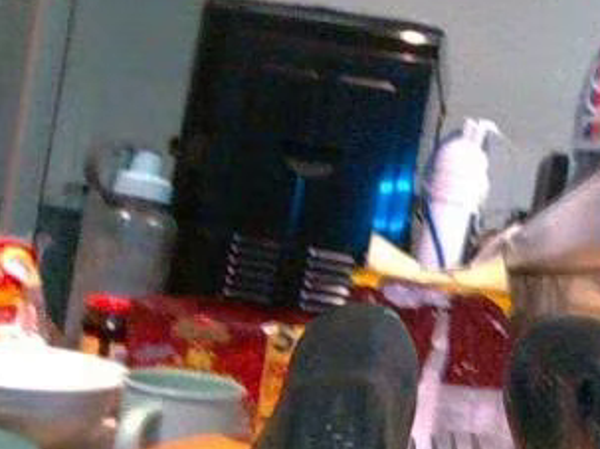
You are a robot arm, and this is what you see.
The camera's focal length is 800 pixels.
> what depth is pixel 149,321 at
It's about 26.6 inches away.
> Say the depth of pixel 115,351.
About 28.6 inches.
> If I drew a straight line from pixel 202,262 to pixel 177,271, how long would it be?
Straight line: 1.1 inches.
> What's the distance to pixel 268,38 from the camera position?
It's roughly 35.0 inches from the lens.
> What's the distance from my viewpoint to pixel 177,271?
About 34.3 inches from the camera.
